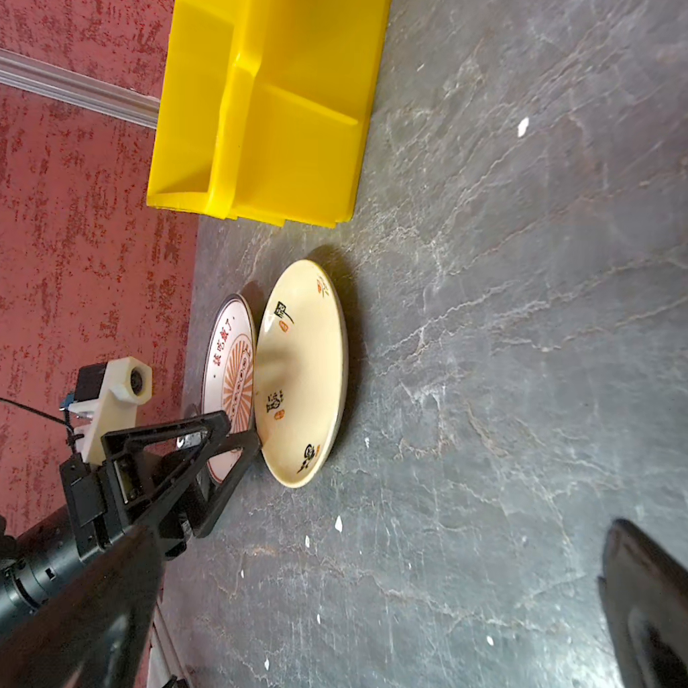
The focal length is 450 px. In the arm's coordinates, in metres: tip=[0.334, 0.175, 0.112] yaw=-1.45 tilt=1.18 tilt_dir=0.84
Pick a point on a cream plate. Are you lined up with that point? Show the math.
Cream plate: pixel (299, 367)
Spot straight below the gripper: (629, 512)
Error right in the image ≈ -0.245 m
Error up in the image ≈ 0.075 m
Image right, in the arm's axes = (cos(yaw), sin(yaw)) = (cos(-1.45), sin(-1.45)) = (0.121, -0.993)
Image up, in the arm's axes = (-sin(yaw), cos(yaw)) = (0.993, 0.121)
Move = error right * image right + error up * image up = -0.245 * (0.121, -0.993) + 0.075 * (0.993, 0.121) = (0.045, 0.252) m
Goal = tip + move = (0.334, 0.175) + (0.045, 0.252) = (0.379, 0.427) m
Distance to move = sqrt(0.045^2 + 0.252^2) = 0.256 m
Lined up (within 0.02 m)? 0.256 >= 0.02, so no
